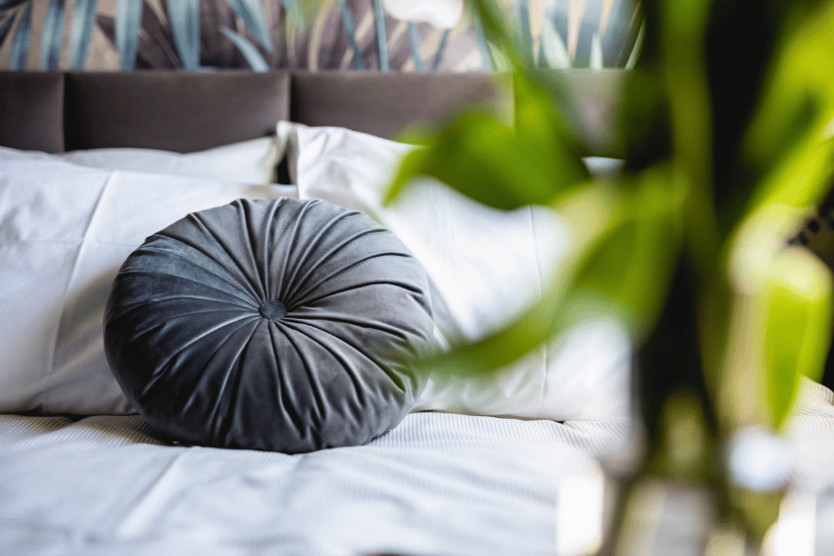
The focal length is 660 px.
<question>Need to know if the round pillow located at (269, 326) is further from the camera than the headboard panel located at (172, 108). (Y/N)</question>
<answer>N</answer>
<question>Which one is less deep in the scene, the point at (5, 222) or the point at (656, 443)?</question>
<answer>point at (656, 443)</answer>
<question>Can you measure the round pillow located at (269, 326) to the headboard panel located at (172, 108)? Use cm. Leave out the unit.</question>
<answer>68.4</answer>
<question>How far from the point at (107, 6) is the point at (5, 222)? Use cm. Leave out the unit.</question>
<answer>63.3</answer>
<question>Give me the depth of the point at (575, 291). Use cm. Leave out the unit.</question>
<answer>33.4</answer>
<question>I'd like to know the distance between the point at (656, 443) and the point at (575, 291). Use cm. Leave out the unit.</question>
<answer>9.2</answer>
